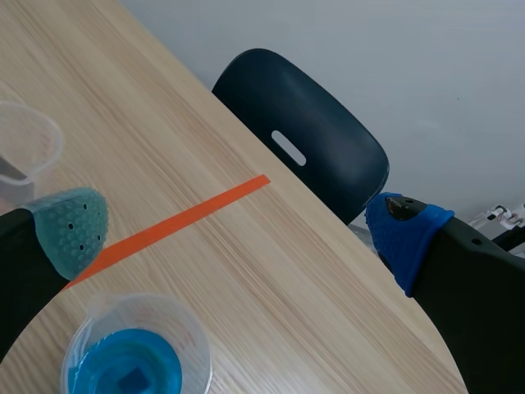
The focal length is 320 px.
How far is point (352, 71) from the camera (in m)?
1.07
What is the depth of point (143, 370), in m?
0.26
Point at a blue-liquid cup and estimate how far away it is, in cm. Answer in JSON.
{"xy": [139, 344], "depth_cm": 25.7}
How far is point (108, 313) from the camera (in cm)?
21.5
